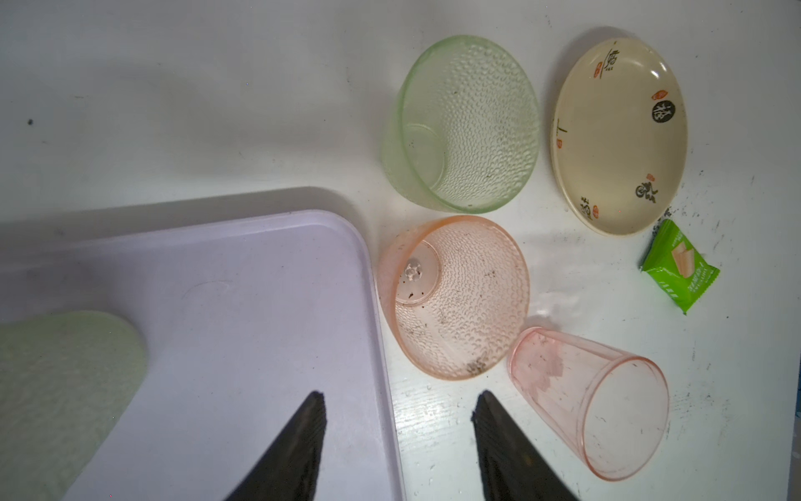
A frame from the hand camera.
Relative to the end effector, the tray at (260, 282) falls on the left.
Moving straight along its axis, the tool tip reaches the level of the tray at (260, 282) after 86 mm.
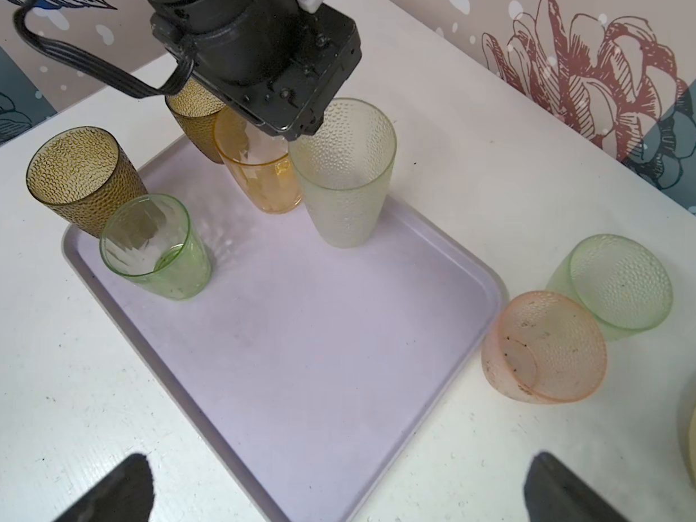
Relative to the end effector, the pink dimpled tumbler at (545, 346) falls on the right.
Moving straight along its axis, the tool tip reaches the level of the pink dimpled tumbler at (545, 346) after 191 mm.
